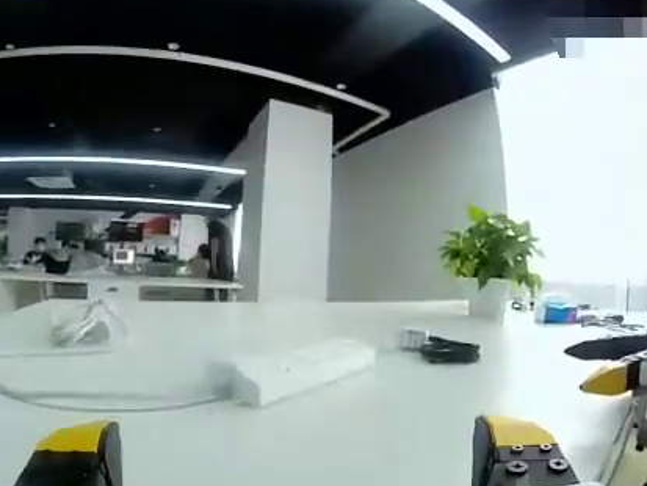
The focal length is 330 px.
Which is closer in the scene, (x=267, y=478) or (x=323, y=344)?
(x=267, y=478)

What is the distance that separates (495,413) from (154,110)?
400.0cm

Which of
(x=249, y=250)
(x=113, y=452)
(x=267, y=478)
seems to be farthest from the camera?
(x=249, y=250)

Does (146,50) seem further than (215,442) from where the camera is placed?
Yes

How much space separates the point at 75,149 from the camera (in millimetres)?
3645

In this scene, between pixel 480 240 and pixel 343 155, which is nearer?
pixel 480 240

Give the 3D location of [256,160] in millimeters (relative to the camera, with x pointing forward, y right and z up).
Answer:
(3216, -661, 832)

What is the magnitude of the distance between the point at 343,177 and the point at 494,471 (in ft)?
14.340

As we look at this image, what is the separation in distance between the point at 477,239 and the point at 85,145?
4.768 m

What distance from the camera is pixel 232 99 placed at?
10.654ft

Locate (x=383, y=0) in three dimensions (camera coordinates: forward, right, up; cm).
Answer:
(191.2, 47.6, 175.8)

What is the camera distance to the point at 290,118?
3.130 meters

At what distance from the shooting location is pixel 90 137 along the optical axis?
346.9 cm

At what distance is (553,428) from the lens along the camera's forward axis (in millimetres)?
206

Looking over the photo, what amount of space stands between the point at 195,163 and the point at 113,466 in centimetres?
505.7

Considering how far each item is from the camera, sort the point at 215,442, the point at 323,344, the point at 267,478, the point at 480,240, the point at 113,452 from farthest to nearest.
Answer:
the point at 480,240 > the point at 323,344 > the point at 215,442 > the point at 267,478 > the point at 113,452

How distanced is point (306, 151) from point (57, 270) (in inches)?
105.05

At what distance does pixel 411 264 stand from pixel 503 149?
4.661ft

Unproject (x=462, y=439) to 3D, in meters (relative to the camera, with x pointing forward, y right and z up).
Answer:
(0.213, 0.115, -0.151)

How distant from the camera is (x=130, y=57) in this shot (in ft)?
7.576

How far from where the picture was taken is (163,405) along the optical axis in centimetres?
24.5

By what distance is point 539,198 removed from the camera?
2070 mm

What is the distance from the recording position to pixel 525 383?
0.335m
